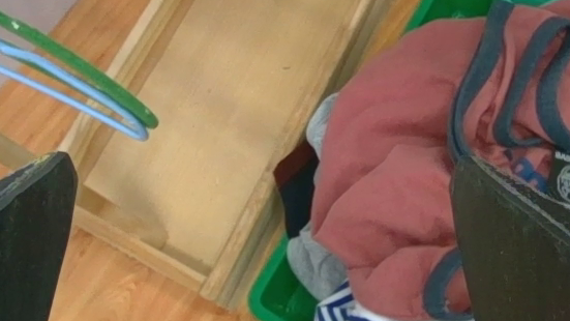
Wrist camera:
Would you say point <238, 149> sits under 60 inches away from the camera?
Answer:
yep
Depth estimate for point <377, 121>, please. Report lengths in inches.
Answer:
20.5 inches
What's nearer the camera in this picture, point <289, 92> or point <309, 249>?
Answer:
point <309, 249>
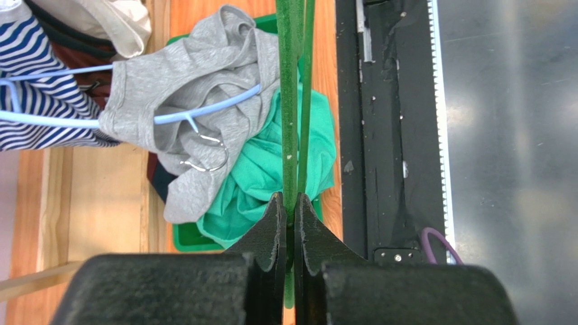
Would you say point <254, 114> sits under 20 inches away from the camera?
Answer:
yep
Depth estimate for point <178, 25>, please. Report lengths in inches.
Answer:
23.1 inches
